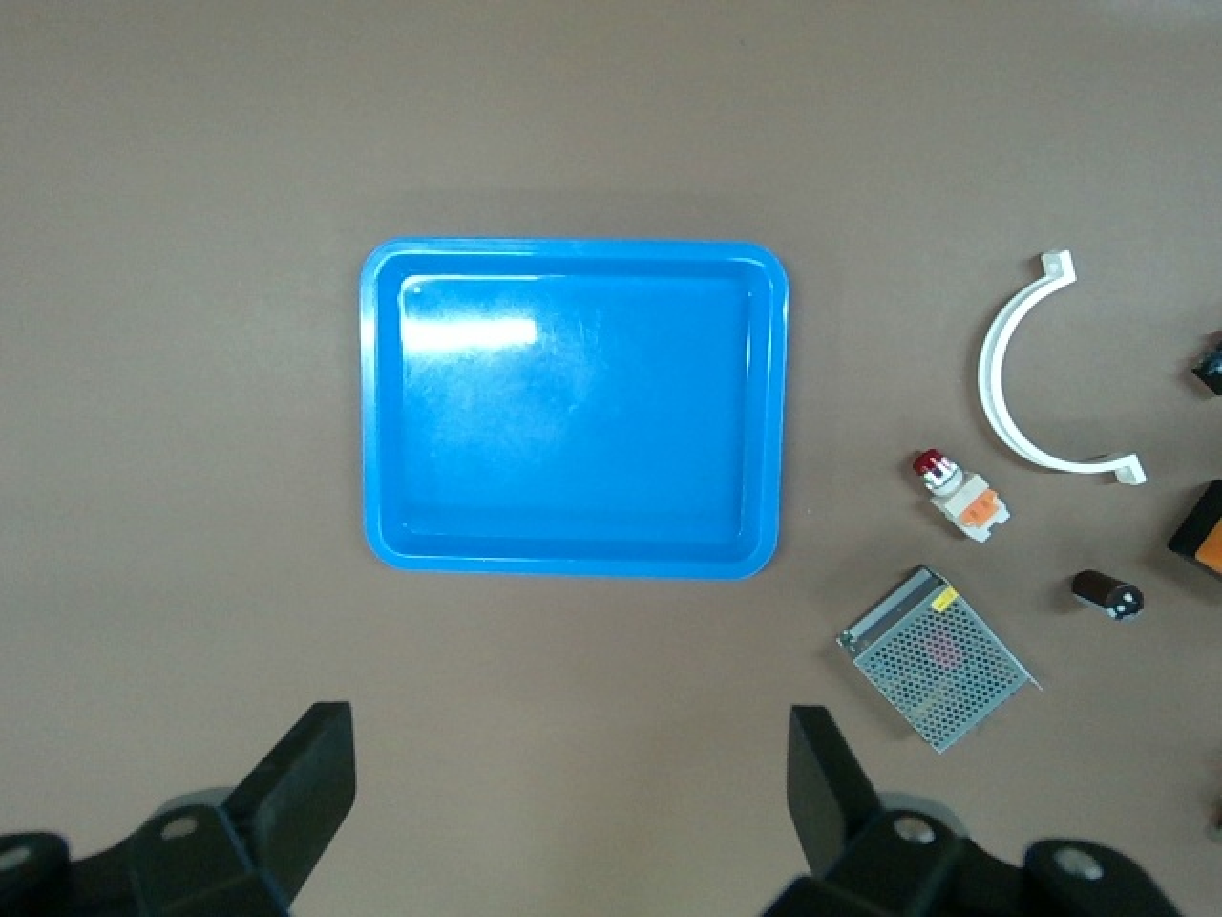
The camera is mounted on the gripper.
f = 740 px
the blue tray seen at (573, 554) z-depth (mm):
611
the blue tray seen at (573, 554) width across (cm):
33.6
